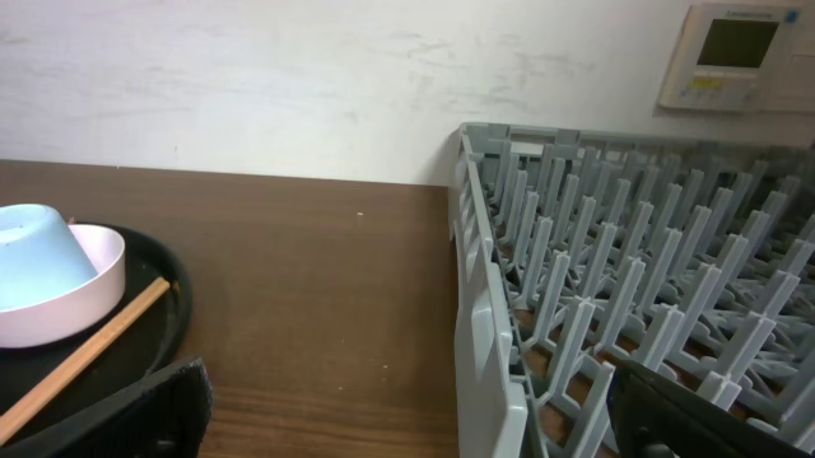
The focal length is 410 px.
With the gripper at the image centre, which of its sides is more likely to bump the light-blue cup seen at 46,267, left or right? left
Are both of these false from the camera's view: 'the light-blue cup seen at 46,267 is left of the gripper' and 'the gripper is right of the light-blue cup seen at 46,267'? no
